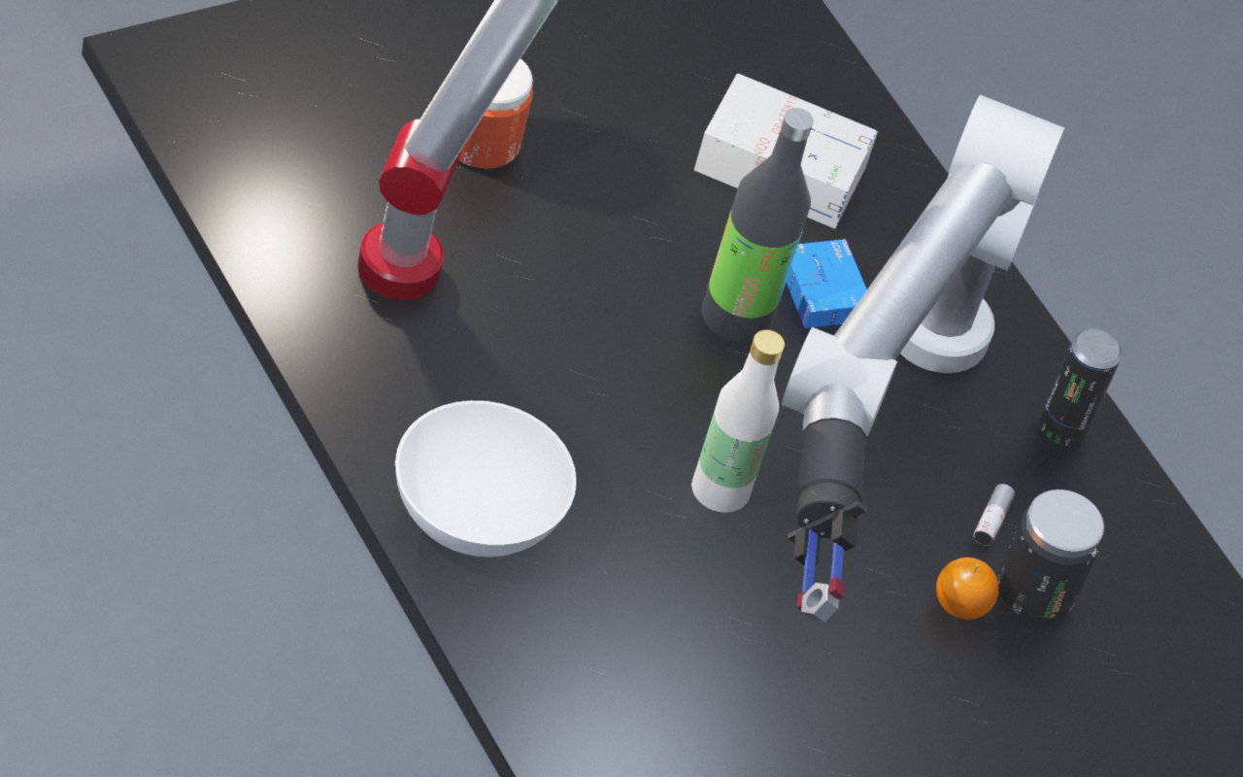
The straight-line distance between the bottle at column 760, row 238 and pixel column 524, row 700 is 0.6 metres.
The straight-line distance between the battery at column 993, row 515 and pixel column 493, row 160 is 0.7 metres.
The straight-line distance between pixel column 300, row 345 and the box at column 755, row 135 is 0.6 metres.
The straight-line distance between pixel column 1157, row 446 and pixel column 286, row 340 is 1.6 metres.
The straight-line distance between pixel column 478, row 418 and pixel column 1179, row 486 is 1.6 metres.
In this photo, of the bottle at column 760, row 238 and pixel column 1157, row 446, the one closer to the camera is the bottle at column 760, row 238.
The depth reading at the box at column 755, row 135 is 4.1 metres.
